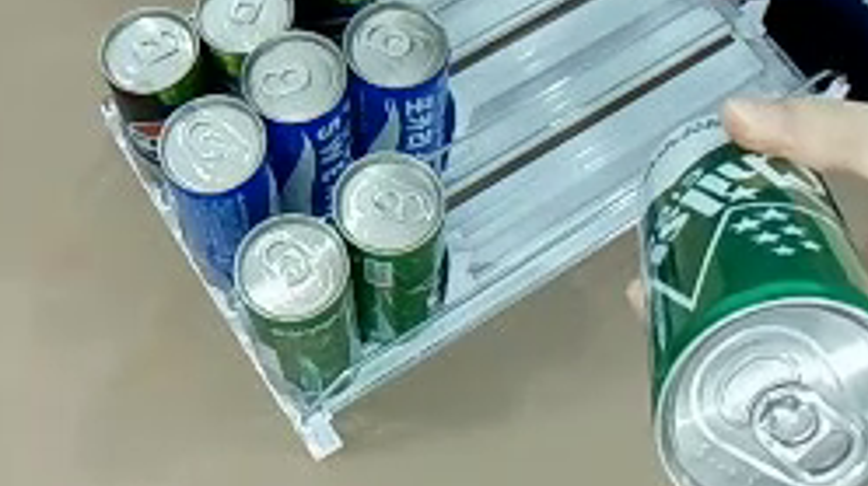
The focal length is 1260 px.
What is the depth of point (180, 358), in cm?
68.4
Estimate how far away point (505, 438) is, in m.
0.670
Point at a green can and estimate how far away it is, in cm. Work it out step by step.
Position in the image: (390, 204)
Edges: (350, 254), (443, 235)
Size in the image = sqrt((443 - 350)^2 + (254 - 235)^2) = 95 px
True size: about 4.3 cm
Depth = focal length * true size / size in the image = 1260 * 4.3 / 95 = 57.0 cm
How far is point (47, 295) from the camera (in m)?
0.697
